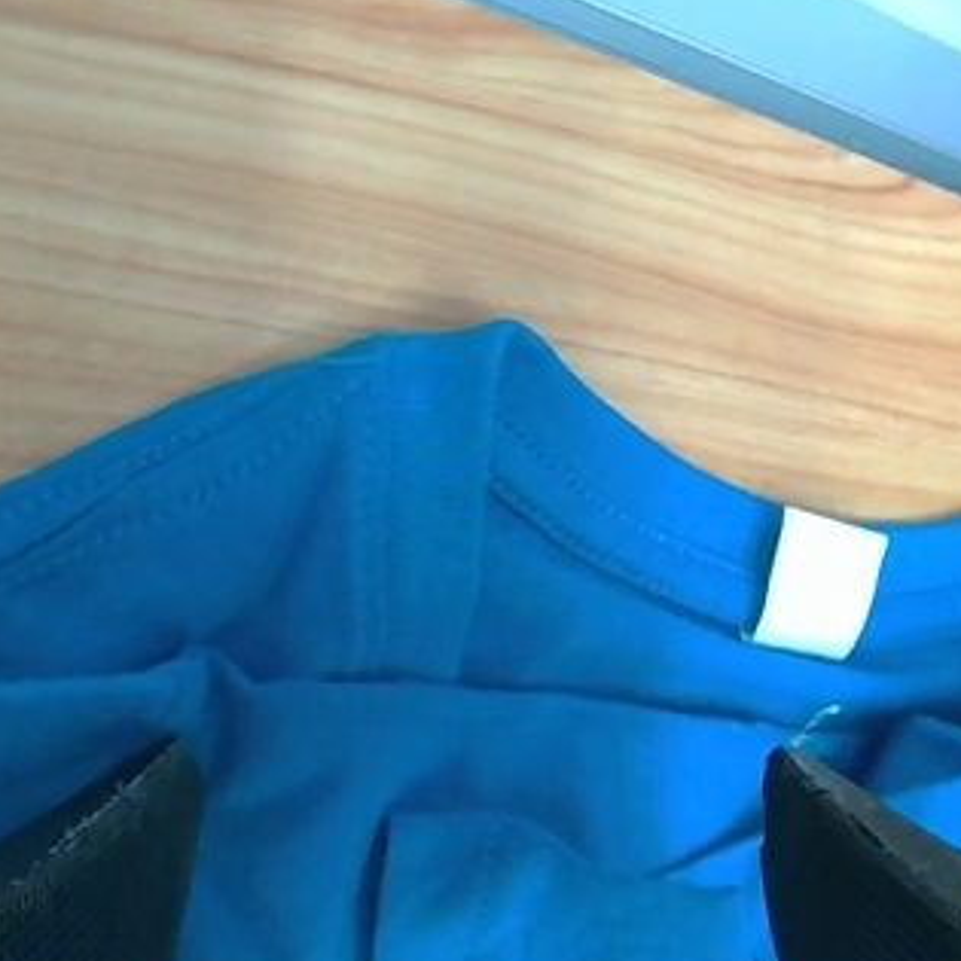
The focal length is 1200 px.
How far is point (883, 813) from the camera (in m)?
0.124
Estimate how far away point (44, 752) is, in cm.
12.7
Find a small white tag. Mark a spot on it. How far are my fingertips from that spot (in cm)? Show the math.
Where the fingertips would meet: pixel (475, 789), depth ≈ 14.9 cm
Small white tag: pixel (825, 562), depth ≈ 20.5 cm
Ahead = object depth - fingertip depth = 20.5 - 14.9 = 5.6 cm
Right of the fingertips ≈ 6.0 cm
Down from the fingertips ≈ -3.1 cm
Total distance = √(ahead² + right² + down²) = √(5.6² + 6.0² + (-3.1)²) = 8.8 cm
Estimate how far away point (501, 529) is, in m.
0.169
